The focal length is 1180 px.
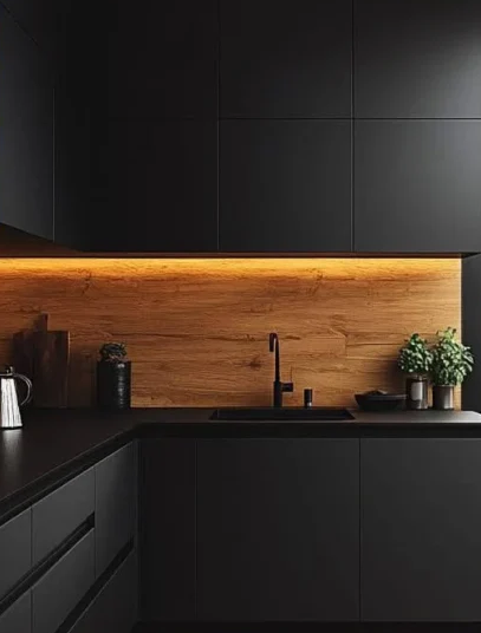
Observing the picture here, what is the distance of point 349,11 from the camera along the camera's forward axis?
4831 mm

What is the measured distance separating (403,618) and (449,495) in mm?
504

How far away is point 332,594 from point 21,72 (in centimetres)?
222

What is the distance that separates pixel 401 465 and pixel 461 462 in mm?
228

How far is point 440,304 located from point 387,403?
21.8 inches

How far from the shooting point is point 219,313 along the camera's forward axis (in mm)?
5172

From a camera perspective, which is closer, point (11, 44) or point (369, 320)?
point (11, 44)

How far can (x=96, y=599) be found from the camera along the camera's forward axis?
3.60 meters

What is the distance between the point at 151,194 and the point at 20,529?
2417mm

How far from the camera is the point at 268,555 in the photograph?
447cm

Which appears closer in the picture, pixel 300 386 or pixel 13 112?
pixel 13 112

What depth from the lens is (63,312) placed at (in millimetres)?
5163

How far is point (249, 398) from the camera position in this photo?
16.9ft

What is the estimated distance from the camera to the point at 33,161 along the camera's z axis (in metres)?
3.91

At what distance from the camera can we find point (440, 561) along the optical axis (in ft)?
14.6

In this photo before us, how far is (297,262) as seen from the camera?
17.0 ft

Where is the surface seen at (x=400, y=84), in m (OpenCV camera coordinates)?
(0.65, -0.95, 4.83)

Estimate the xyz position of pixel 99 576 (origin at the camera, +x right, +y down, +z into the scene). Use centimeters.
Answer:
(-44, 82, 369)

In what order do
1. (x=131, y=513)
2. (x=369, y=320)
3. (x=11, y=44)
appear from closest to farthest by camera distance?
(x=11, y=44)
(x=131, y=513)
(x=369, y=320)

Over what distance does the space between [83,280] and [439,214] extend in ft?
5.11

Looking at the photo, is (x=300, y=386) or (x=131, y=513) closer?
(x=131, y=513)

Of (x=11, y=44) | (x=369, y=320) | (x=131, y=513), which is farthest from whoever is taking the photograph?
(x=369, y=320)

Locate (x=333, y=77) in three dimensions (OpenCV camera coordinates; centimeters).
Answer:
(38, -98, 482)
